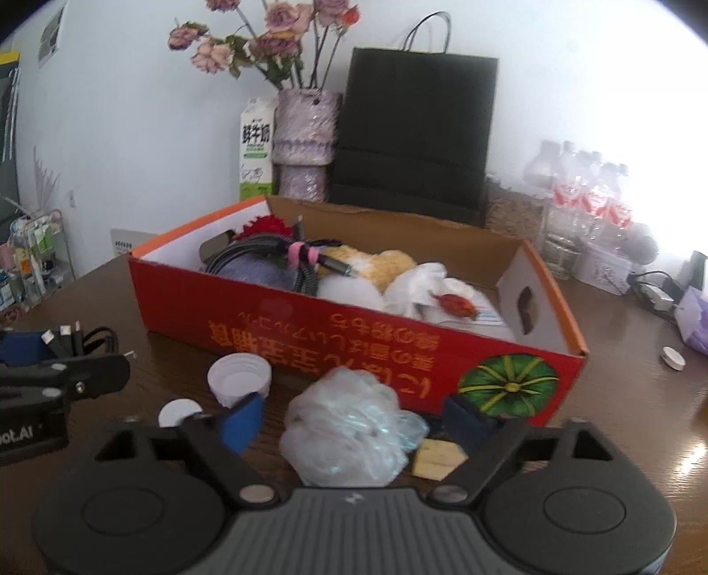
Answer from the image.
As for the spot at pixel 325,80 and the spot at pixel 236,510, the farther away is the spot at pixel 325,80.
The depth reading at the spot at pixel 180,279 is 20.4 cm.
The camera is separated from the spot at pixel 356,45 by 49.3 cm.
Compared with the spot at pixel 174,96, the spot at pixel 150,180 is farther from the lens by 17.0 cm.
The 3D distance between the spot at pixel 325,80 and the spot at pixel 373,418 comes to 68.0 cm.
